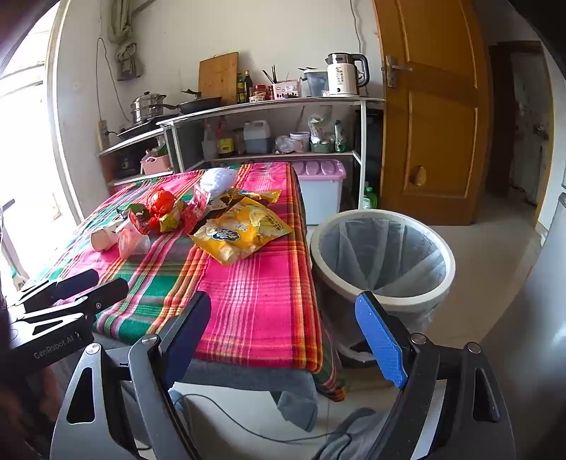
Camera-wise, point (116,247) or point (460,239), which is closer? point (116,247)
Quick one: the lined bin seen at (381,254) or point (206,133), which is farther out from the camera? point (206,133)
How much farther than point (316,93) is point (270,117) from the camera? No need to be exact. 29 cm
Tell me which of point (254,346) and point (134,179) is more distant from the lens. point (134,179)
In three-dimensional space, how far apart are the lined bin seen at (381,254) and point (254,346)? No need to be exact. 37 cm
